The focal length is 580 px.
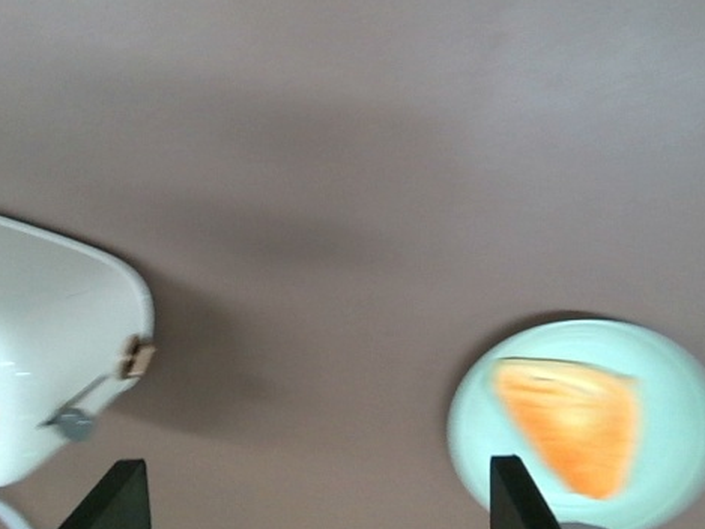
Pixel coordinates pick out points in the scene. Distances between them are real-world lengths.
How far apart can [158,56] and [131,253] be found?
0.164 metres

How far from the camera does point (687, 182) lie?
0.414 meters

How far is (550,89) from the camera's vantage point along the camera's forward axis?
41.0cm

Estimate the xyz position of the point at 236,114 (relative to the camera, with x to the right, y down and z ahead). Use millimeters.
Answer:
(-90, -116, 448)

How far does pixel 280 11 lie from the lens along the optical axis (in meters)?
0.422

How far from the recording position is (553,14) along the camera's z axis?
396mm

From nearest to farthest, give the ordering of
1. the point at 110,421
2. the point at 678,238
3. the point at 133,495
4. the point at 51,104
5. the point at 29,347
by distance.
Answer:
the point at 133,495 → the point at 29,347 → the point at 678,238 → the point at 51,104 → the point at 110,421

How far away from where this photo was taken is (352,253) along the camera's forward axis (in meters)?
0.466

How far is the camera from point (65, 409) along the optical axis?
0.390m

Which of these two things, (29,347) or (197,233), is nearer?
(29,347)

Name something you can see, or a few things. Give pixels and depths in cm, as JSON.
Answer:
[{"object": "plate", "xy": [475, 418], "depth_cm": 47.6}, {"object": "toaster button", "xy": [71, 421], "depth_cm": 37.9}, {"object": "orange-crusted bread slice", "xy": [571, 421], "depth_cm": 43.2}]

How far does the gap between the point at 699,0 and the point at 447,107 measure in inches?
7.15

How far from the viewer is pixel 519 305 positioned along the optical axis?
45.7 cm

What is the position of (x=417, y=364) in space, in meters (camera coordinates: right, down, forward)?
(0.054, 0.083, 0.484)

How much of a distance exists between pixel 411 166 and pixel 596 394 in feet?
0.732

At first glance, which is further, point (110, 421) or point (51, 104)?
point (110, 421)

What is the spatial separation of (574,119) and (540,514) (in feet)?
1.189

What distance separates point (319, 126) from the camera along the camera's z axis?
44.1cm
